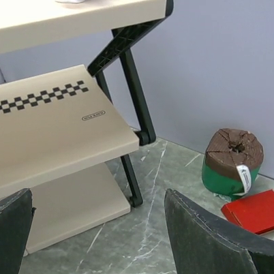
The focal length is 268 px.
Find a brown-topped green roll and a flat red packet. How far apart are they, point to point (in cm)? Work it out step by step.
Brown-topped green roll: at (233, 164), depth ≈ 54.6 cm
Flat red packet: at (259, 211), depth ≈ 57.1 cm
Gap in the image plane ≈ 12.4 cm
Depth gap = 57.1 − 54.6 = 2.5 cm
Straight-line distance = √(gap in the image plane² + depth gap²) = √(12.4² + 2.5²) = 12.6 cm
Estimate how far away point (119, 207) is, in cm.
57.9
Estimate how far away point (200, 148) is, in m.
0.711
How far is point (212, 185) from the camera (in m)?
0.615
